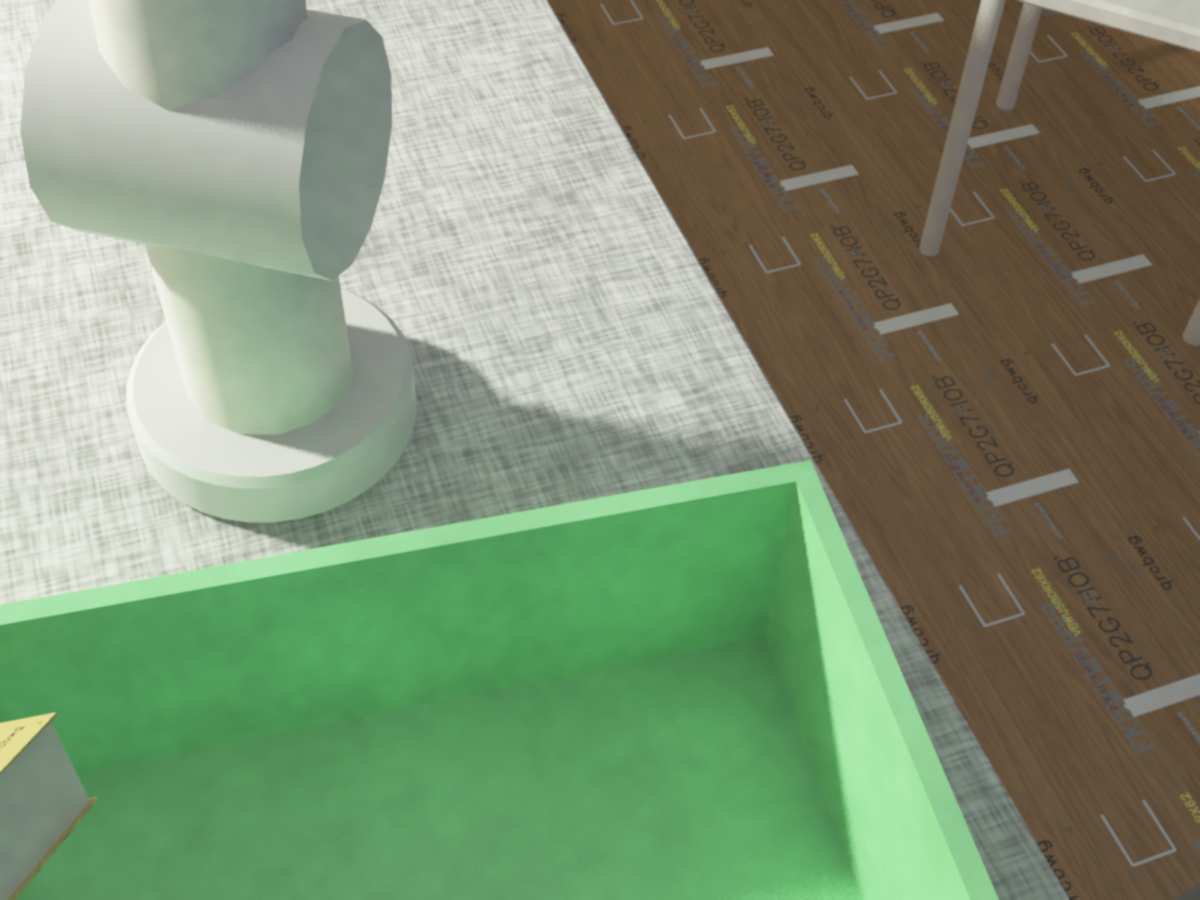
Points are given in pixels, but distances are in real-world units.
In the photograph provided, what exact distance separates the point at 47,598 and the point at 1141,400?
1.700m

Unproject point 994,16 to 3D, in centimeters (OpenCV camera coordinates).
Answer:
(48.5, -53.3, 185.5)

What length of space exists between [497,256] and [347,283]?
8.7 centimetres

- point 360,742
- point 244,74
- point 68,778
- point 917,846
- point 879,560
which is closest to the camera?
point 68,778

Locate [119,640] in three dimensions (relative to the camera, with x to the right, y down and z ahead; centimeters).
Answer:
(-18.8, 7.4, 58.9)

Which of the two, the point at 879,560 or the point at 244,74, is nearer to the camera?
the point at 244,74

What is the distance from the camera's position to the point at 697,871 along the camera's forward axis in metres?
0.632

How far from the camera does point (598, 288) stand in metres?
0.858

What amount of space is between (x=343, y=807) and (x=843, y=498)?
4.263ft

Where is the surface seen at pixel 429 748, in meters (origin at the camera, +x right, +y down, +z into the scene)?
(-0.075, 0.132, 0.666)

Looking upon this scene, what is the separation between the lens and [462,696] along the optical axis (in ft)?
2.241

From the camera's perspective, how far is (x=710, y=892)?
626mm

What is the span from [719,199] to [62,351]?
152.2 cm

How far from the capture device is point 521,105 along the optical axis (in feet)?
3.160

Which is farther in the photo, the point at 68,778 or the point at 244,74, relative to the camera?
the point at 244,74

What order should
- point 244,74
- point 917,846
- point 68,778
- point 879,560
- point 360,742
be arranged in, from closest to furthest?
1. point 68,778
2. point 917,846
3. point 244,74
4. point 360,742
5. point 879,560

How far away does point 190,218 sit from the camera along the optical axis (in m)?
0.611

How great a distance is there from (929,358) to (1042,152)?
498mm

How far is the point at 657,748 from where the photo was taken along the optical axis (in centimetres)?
66.9

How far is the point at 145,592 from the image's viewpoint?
0.575m

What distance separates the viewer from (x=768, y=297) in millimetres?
2100

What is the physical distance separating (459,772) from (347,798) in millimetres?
49
